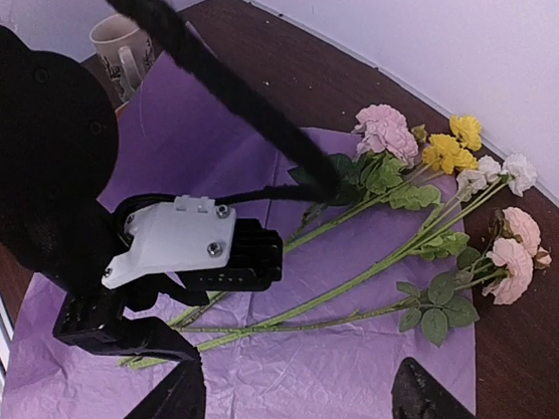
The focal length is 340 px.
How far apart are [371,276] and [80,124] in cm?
34.2

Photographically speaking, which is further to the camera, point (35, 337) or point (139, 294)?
point (35, 337)

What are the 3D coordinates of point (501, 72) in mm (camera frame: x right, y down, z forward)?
(334, -204, 409)

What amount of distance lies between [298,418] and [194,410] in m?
0.265

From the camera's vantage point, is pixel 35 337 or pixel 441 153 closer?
pixel 35 337

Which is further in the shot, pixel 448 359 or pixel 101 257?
pixel 448 359

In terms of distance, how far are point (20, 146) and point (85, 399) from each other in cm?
34.2

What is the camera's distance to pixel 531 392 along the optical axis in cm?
29.4

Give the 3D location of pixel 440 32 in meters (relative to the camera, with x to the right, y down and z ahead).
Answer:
(0.254, -0.279, 0.447)

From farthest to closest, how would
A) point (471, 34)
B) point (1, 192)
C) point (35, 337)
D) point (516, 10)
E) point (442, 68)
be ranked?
point (442, 68) → point (471, 34) → point (516, 10) → point (35, 337) → point (1, 192)

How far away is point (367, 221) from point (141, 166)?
270 mm

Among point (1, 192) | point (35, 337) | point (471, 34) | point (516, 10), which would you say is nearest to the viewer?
point (1, 192)

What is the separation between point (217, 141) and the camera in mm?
422

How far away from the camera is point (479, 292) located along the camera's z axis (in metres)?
0.363

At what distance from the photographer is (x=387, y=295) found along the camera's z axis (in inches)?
14.35

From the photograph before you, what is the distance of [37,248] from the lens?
139mm

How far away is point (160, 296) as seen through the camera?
0.357 meters

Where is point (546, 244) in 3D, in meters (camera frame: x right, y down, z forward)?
(0.390, 0.056, 0.392)

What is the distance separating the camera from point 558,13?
0.283 meters

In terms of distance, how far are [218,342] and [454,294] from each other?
0.878 feet

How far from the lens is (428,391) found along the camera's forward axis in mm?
69

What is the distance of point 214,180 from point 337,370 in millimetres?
274

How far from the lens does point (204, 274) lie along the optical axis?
0.538ft
